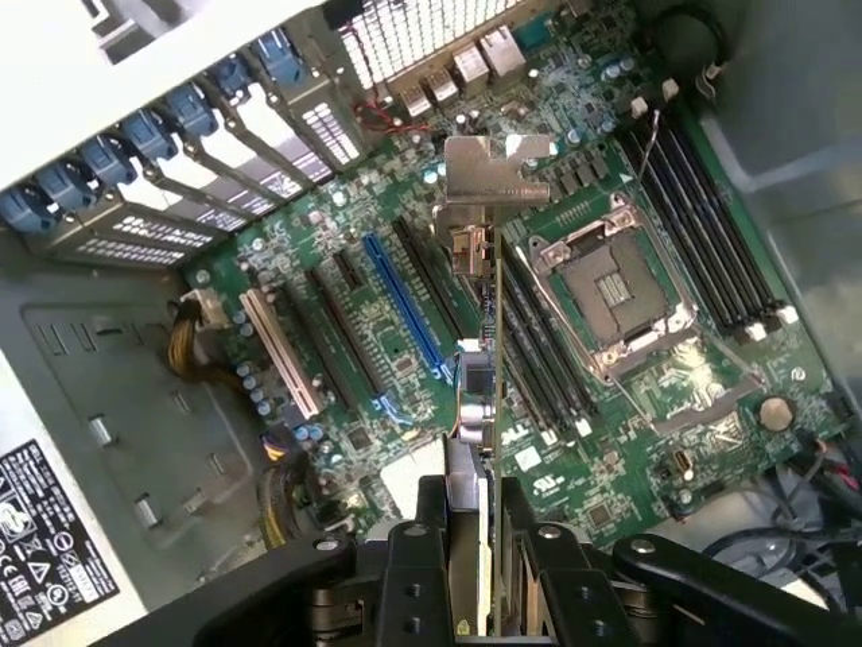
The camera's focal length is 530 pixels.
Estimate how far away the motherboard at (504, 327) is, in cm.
32.2
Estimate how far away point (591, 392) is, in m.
0.324
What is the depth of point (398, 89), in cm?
29.9
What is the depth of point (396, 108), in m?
0.306
